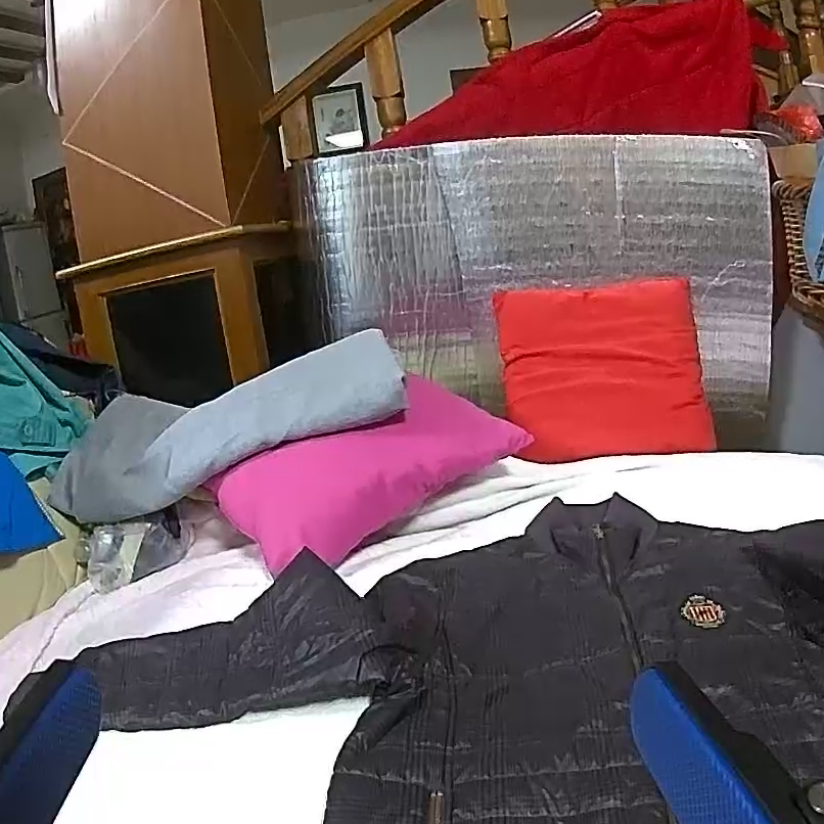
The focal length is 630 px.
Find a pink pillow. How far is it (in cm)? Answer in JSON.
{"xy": [329, 491], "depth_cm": 77.0}
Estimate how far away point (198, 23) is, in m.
0.946
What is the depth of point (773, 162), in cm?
87.5
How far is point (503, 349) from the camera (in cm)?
120.7
